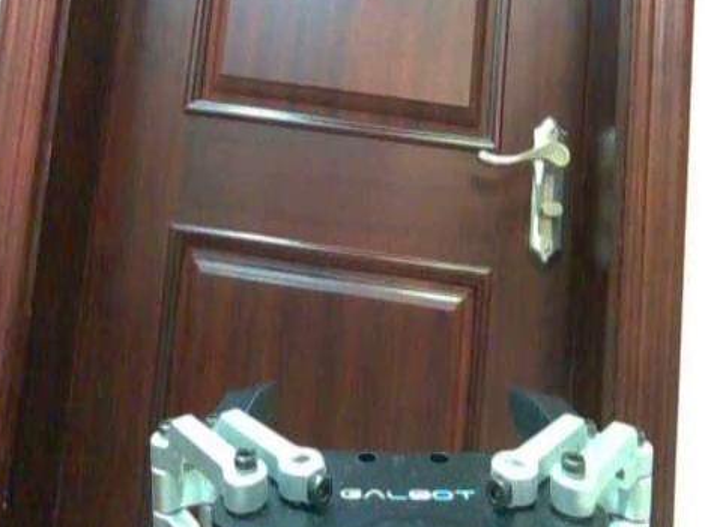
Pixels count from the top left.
How far is the spot at (x=116, y=116) from me, looking through this camera in millimeters?
Answer: 681 mm
Guess how far the silver lever handle at (x=535, y=170) is from the lens. In millimeters, please.
Answer: 643 mm
Report the depth value at the spot at (x=268, y=39). In millimeters, please.
Answer: 680 mm
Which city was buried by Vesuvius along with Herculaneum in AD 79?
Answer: Pompeii was buried along with Herculaneum when Vesuvius erupted in AD 79.
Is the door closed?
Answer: Yes, the door appears to be closed.
in the picture how much farther away the spot at (x=520, y=18) is than the spot at (x=36, y=195)
In millimeters, please.
Answer: 88 mm
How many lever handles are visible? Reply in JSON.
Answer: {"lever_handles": 1}
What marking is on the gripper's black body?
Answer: It has the word "GALBOT" printed on it in light lettering.
